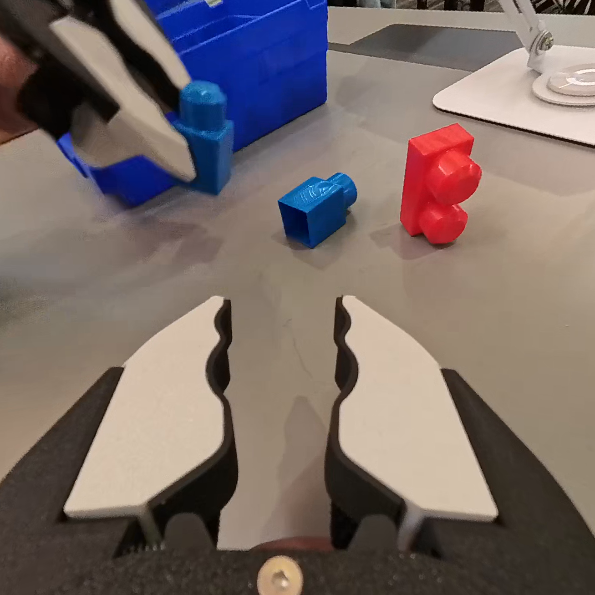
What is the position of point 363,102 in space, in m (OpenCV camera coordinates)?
(0.074, -0.221, 0.446)

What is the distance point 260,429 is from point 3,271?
31.7cm

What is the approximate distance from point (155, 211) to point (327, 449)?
34.4 cm

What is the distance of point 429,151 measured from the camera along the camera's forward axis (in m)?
0.219

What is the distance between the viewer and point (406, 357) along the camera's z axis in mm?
97

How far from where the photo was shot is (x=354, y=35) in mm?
633

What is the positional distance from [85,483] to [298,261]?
0.730 feet

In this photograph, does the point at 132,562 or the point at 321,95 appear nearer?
the point at 132,562

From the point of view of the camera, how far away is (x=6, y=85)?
0.199 meters

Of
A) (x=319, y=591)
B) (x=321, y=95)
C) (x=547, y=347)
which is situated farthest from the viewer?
(x=321, y=95)

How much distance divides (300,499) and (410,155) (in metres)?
0.202

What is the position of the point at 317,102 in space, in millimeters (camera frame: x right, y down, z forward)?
(23, -226, 455)

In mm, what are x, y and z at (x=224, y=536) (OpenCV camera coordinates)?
(-32, 106, 152)

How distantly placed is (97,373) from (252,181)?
0.749 ft

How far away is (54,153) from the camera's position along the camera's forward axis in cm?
53.5

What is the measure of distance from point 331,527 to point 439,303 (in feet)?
0.452

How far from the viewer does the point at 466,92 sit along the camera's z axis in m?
0.400

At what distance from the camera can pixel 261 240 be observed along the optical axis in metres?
0.299

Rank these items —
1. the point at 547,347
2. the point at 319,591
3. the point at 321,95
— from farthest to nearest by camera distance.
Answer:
1. the point at 321,95
2. the point at 547,347
3. the point at 319,591

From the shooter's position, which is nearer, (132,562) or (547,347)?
(132,562)

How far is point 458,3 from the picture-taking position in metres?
2.743

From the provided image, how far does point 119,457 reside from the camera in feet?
0.217
